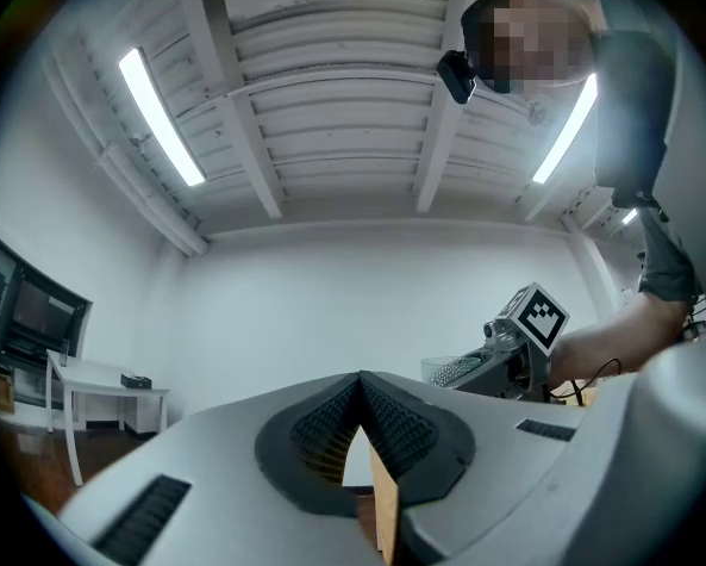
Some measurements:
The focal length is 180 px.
Need depth of the surface at [308, 279] from the camera. Report lengths in metres.
1.67
Need depth of the surface at [213, 321] from the camera. Report lengths in metres.
1.56
Need depth of the surface at [412, 349] from the camera. Report lengths in metres.
1.34
Need depth of the surface at [337, 371] from the camera. Report lengths in metres.
1.33
Need depth of the surface at [333, 353] from the camera. Report lengths in metres.
1.39
Need depth of the surface at [311, 196] from the camera. Report lengths in metres.
1.77
